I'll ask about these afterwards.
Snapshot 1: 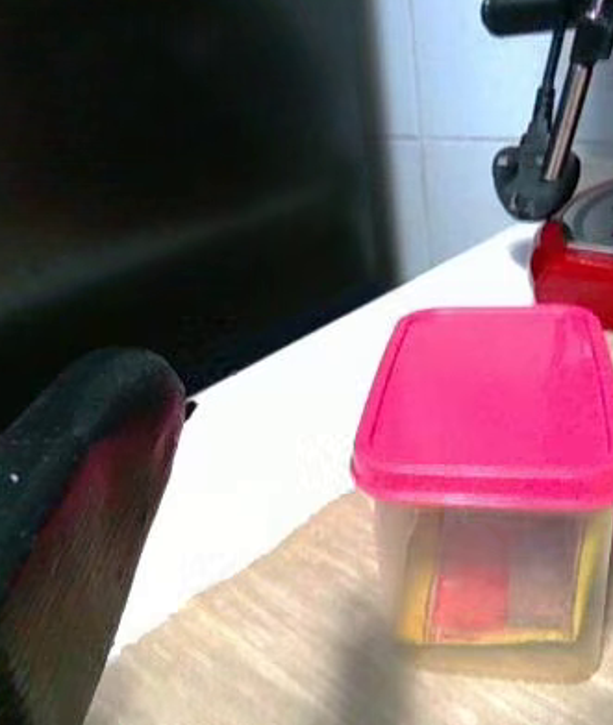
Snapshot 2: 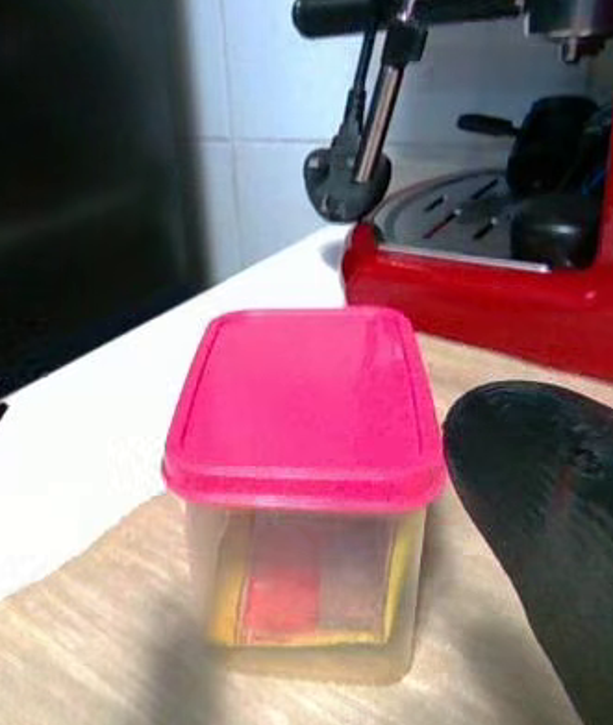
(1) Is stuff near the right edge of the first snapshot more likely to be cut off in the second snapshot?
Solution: no
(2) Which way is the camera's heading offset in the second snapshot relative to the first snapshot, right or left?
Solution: right
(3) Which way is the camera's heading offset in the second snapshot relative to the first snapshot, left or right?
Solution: right
